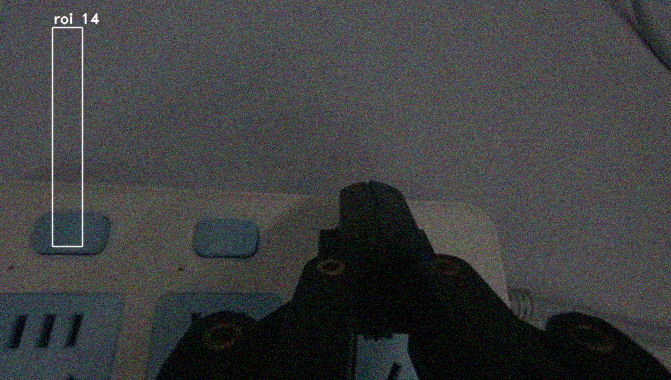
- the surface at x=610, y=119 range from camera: 193 millimeters
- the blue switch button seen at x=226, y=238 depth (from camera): 102 millimeters
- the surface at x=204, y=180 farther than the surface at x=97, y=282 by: 46 millimeters
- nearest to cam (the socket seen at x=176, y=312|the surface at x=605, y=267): The socket seen at x=176, y=312
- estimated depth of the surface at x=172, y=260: 98 millimeters
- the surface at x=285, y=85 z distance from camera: 161 millimeters
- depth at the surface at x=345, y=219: 86 millimeters
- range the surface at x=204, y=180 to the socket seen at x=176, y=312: 59 millimeters
